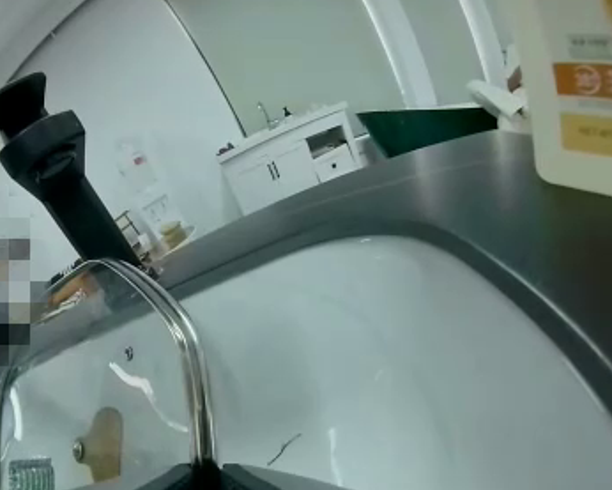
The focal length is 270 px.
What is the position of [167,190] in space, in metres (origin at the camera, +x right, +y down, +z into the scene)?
(-1.134, -0.527, 2.139)

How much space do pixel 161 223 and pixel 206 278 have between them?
87.85 inches

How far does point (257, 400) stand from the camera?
17.6 centimetres

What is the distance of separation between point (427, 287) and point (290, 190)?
2.057 meters

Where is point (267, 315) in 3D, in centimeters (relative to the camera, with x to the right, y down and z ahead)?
(-2.4, 4.7, 17.7)

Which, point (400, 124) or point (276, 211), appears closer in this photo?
point (276, 211)

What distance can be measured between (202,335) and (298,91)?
8.576 feet

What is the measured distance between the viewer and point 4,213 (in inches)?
71.45

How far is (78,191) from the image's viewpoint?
0.543 feet

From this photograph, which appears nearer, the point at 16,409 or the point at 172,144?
the point at 16,409

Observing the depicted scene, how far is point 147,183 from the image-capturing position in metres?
2.046

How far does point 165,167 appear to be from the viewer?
2226mm

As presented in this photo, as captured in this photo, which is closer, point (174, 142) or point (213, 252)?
point (213, 252)

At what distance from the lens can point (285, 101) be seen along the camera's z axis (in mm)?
2388

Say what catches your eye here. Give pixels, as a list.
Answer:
- black faucet (50, 158)
- bottle (607, 34)
- white sink (413, 352)

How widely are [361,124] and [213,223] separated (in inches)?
60.87

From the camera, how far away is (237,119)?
7.720 feet

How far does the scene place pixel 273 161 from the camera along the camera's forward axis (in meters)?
2.044
